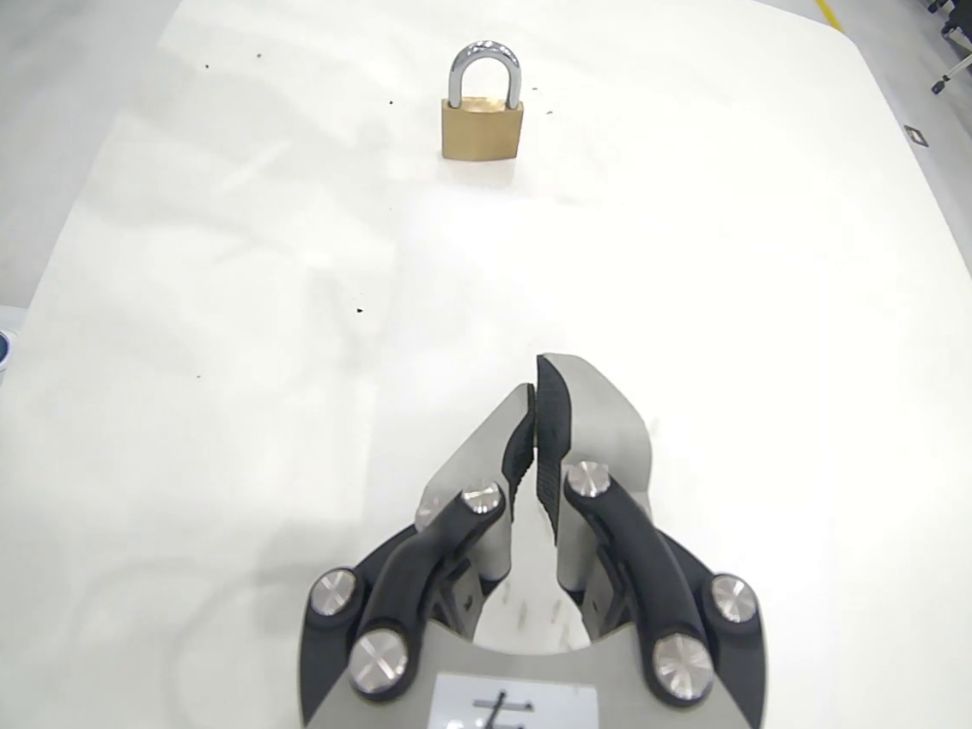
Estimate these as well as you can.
(1) I need the width of the brass padlock. In cm, please. Format: JSON
Solution: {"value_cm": 4.1}
(2) How far from the camera would you say the silver shackle is (cm)? Format: JSON
Solution: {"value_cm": 19.8}
